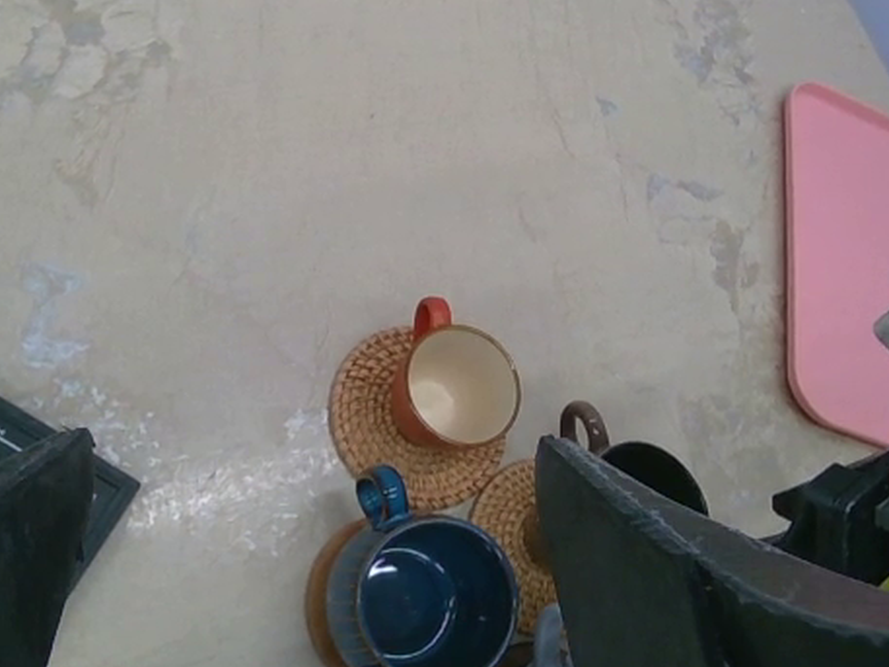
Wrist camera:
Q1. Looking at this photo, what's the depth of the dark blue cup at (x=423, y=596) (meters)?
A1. 0.390 metres

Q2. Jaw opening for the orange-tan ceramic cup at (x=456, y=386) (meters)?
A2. 0.065 metres

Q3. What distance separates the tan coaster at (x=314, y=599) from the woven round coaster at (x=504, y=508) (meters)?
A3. 0.121 metres

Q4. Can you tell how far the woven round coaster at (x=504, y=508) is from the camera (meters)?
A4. 0.430 metres

